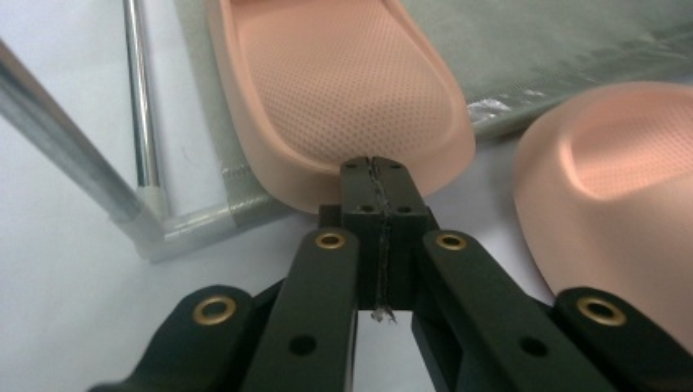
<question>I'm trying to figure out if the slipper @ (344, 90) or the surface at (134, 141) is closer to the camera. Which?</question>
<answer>The slipper @ (344, 90)</answer>
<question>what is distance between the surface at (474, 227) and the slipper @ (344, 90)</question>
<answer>74 millimeters</answer>
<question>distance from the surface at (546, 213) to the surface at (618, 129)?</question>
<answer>46 millimeters</answer>
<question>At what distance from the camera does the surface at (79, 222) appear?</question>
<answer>143 millimeters</answer>
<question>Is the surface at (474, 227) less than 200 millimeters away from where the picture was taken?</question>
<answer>Yes</answer>
